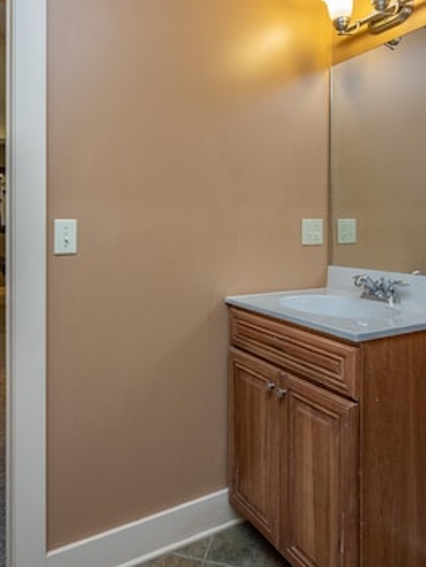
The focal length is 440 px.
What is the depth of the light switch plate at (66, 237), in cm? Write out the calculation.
Edges: (65, 218), (65, 255)
Actual size ≈ 12.2 cm
Apparent size = 255 − 218 = 37 px
Distance = focal length × actual size / apparent size = 440 × 12.2 / 37 = 145.1 cm
